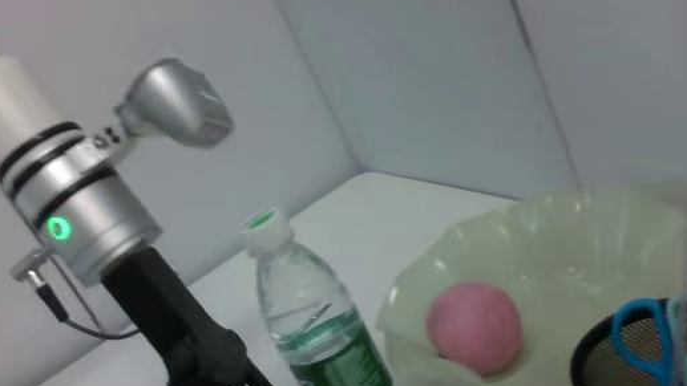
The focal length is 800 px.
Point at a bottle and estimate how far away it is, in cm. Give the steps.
Location: (312, 319)
Opposite edges: (279, 350), (357, 309)
Span in pixels = √((357 − 279)² + (350 − 309)²) = 88 px
Real span ≈ 5.7 cm
Distance from the camera = focal length × real span / span in pixels = 800 × 5.7 / 88 = 51.8 cm
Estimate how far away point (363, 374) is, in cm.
52.6
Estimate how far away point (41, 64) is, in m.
0.843
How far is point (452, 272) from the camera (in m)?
0.630
